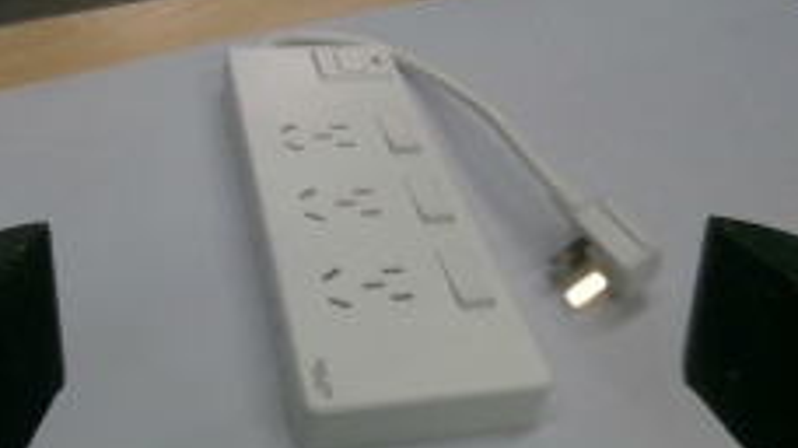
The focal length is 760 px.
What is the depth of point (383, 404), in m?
0.238
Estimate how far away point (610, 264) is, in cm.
29.4
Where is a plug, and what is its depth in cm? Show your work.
Location: (607, 260)
Opposite edges: (564, 293), (631, 226)
Apparent size = sqrt((631 - 564)^2 + (293 - 226)^2) = 95 px
Physical size: about 3.9 cm
Depth = focal length * physical size / apparent size = 760 * 3.9 / 95 = 31.2 cm
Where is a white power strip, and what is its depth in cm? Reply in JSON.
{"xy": [411, 362], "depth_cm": 25.0}
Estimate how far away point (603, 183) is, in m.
0.371
